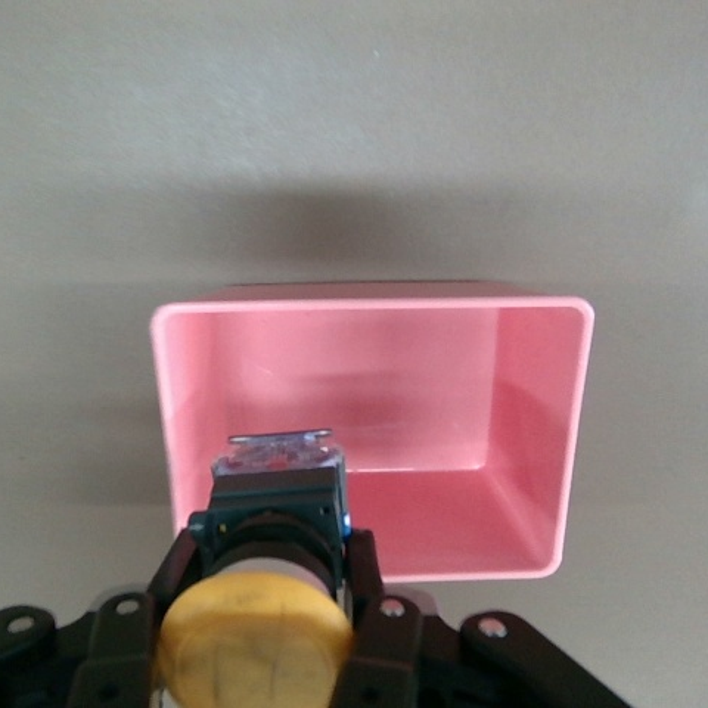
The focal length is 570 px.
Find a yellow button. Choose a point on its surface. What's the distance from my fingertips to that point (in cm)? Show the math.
Where the fingertips would meet: at (278, 564), depth ≈ 16.4 cm
Yellow button: at (254, 640), depth ≈ 10.5 cm
Ahead = object depth − fingertip depth = 10.5 − 16.4 = -5.9 cm
Right of the fingertips ≈ -0.1 cm
Down from the fingertips ≈ -0.7 cm
Distance = √(ahead² + right² + down²) = √((-5.9)² + (-0.1)² + (-0.7)²) = 5.9 cm
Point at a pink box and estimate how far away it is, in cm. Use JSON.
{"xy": [533, 441], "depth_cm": 23.5}
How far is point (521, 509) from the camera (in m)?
0.246
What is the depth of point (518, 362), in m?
0.242
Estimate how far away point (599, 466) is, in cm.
28.5
